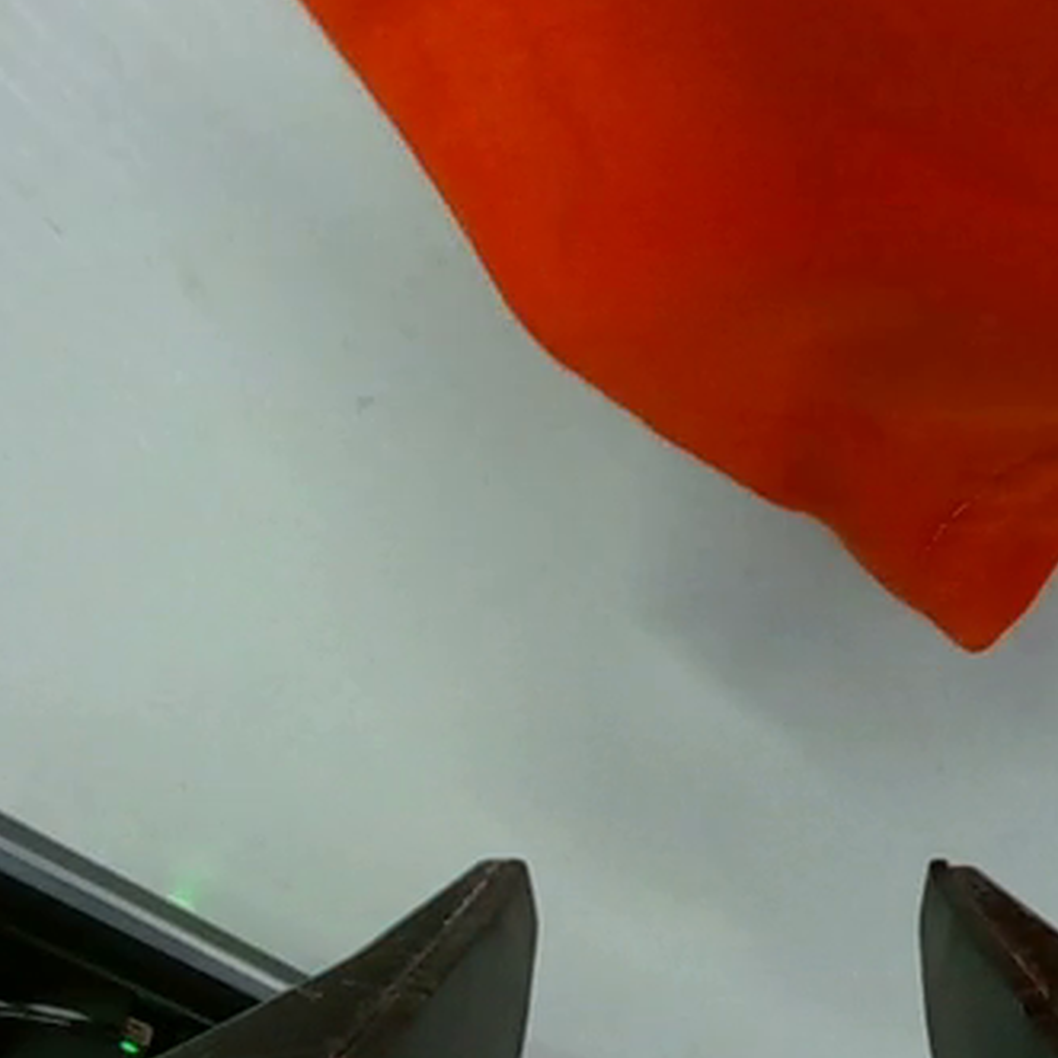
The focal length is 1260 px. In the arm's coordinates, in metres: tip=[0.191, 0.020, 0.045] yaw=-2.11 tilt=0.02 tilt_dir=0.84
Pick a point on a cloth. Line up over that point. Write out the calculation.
Cloth: pixel (957, 244)
Going straight down, the gripper lands at: (728, 622)
Gap right in the image ≈ 0.024 m
Gap up in the image ≈ 0.061 m
Image right, in the arm's axes = (cos(yaw), sin(yaw)) = (cos(-2.11), sin(-2.11)) = (-0.513, -0.858)
Image up, in the arm's axes = (-sin(yaw), cos(yaw)) = (0.858, -0.513)
Move = gap right * image right + gap up * image up = 0.024 * (-0.513, -0.858) + 0.061 * (0.858, -0.513) = (0.040, -0.052) m
Goal = tip + move = (0.191, 0.020) + (0.040, -0.052) = (0.231, -0.032) m
Distance to move = sqrt(0.040^2 + (-0.052)^2) = 0.066 m
Lined up before moving (within 0.02 m)? 0.066 >= 0.02, so no
